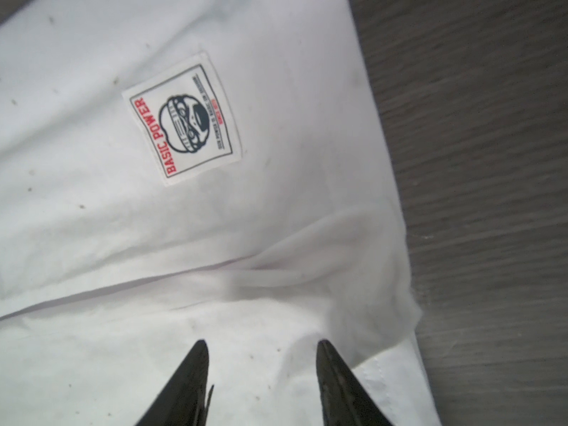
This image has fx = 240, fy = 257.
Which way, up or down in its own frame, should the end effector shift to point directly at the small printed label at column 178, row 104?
up
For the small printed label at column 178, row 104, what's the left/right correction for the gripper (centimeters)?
left: 3.6
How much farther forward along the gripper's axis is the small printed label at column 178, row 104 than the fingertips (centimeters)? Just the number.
4.8
